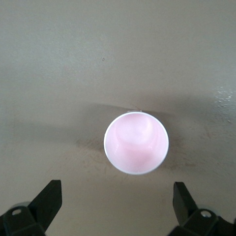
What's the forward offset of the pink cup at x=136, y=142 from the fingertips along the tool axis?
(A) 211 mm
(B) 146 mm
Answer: B
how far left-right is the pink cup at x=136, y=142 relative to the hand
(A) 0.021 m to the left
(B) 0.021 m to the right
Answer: B
